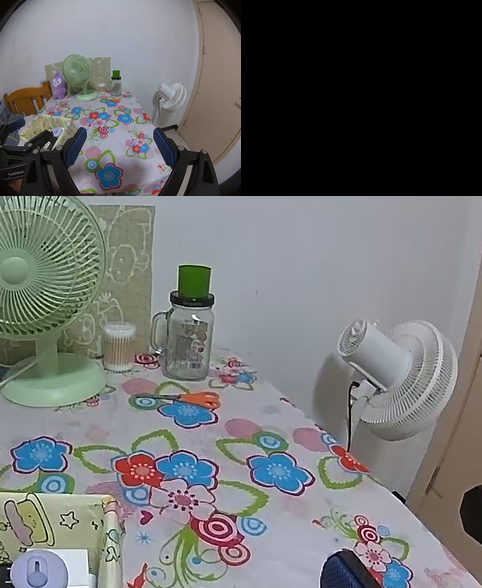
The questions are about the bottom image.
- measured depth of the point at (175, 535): 14.8 inches
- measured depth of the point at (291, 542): 15.4 inches
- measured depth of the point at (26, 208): 15.9 inches
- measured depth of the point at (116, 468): 17.8 inches
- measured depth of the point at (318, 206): 32.8 inches
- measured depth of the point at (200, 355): 27.0 inches
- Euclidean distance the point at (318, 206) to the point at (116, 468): 27.6 inches
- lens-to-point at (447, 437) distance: 52.8 inches
